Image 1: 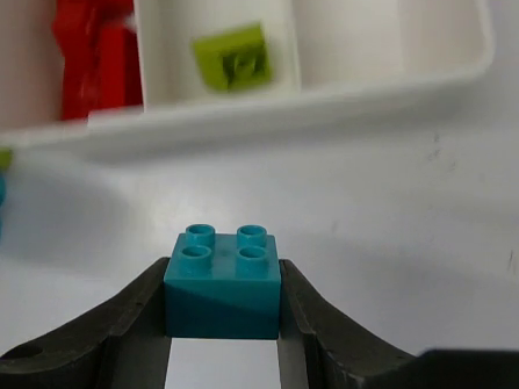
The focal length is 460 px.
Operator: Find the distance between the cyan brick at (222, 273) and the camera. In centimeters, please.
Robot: 12.3
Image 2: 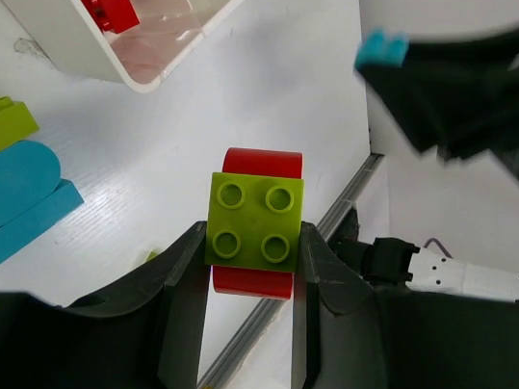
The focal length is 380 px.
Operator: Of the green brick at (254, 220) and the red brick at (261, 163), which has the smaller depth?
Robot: green brick
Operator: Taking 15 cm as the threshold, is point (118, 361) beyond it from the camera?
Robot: Nope
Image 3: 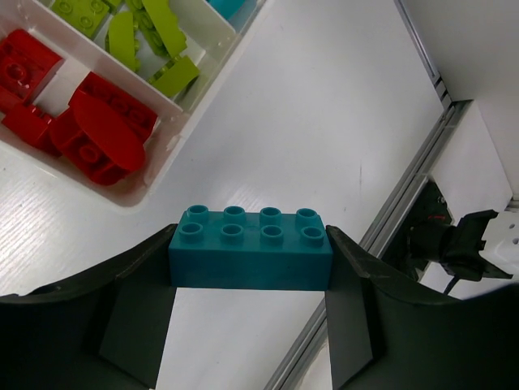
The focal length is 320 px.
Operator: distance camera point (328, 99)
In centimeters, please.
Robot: 42.0
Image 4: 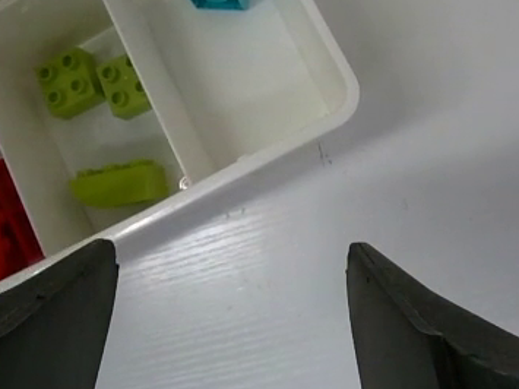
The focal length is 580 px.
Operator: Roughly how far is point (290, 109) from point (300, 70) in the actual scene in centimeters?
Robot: 2.3
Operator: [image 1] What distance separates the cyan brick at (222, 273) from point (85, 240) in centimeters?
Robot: 22.5
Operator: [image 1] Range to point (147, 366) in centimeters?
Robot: 10.0
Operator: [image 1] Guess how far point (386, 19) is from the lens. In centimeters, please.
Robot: 31.7
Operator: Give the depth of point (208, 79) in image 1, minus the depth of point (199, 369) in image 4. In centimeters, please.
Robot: -5.0
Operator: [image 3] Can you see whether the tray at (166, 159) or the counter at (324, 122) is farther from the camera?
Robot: counter
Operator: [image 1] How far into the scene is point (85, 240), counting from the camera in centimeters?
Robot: 31.7
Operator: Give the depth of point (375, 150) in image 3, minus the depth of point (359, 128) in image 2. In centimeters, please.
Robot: -25.6
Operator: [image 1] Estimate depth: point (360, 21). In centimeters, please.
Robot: 31.7
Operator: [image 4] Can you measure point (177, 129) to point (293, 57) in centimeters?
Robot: 8.3
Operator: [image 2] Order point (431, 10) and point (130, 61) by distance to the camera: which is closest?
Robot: point (130, 61)
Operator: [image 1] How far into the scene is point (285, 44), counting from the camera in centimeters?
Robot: 32.0
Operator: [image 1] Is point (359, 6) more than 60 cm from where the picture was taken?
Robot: Nope
